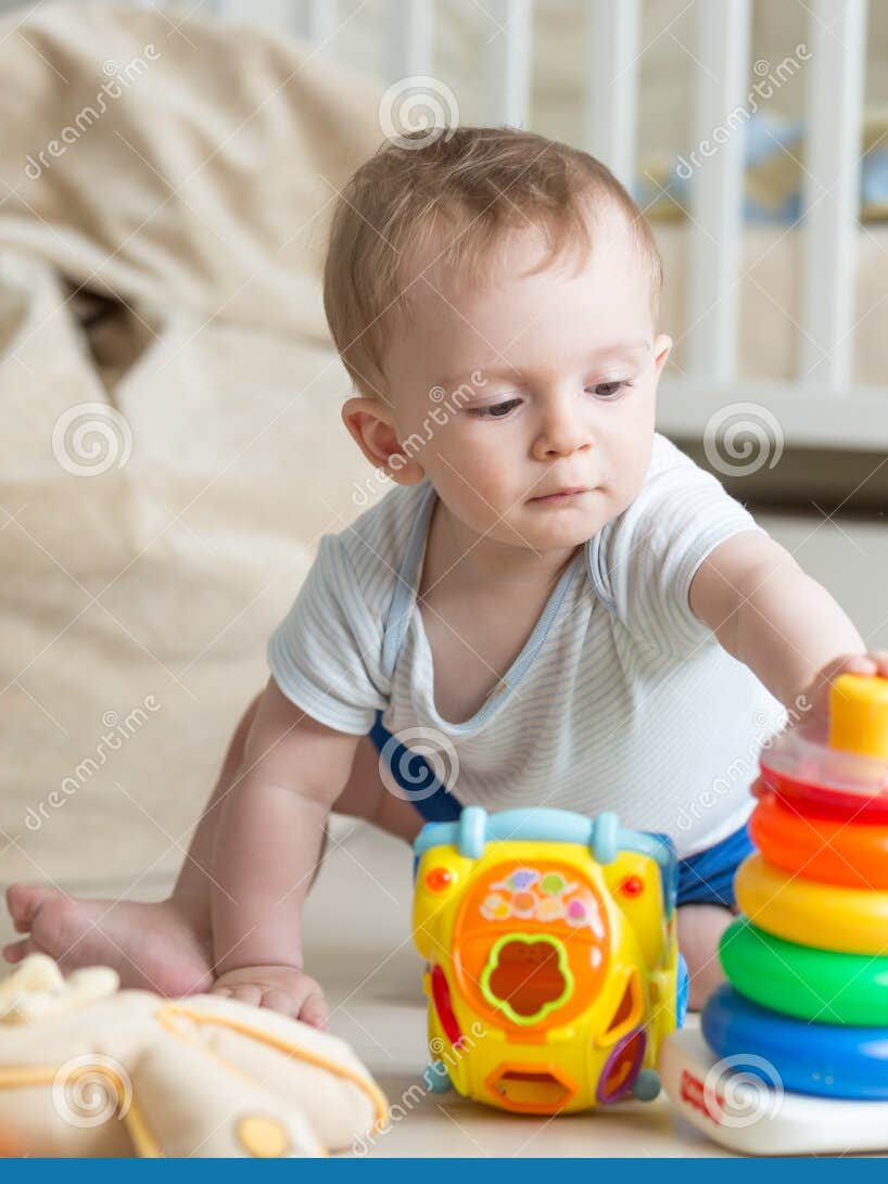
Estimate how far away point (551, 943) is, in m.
2.188
